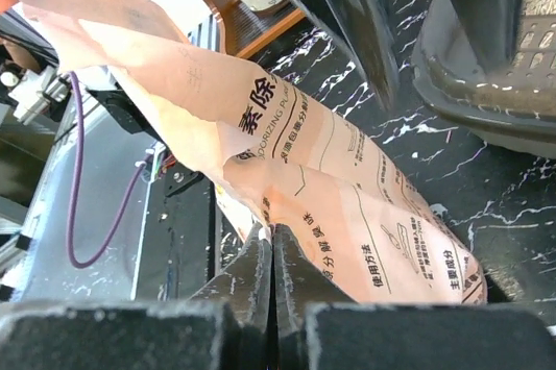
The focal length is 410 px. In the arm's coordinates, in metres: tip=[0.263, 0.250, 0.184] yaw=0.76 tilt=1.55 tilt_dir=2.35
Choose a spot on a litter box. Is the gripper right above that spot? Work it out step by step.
Litter box: pixel (542, 106)
Going straight down, the gripper lands at: (274, 234)
Offset right in the image ≈ 0.105 m
Offset up in the image ≈ 0.080 m
Image right, in the arm's axes = (cos(yaw), sin(yaw)) = (cos(0.76), sin(0.76)) = (0.725, 0.689)
Image up, in the arm's axes = (-sin(yaw), cos(yaw)) = (-0.689, 0.725)
Move = offset right × image right + offset up × image up = 0.105 × (0.725, 0.689) + 0.080 × (-0.689, 0.725) = (0.021, 0.130) m
Goal = tip + move = (0.263, 0.250) + (0.021, 0.130) = (0.284, 0.380) m
Distance to move = √(0.021² + 0.130²) = 0.132 m
Lined up (within 0.02 m)? 0.132 ≥ 0.02, so no
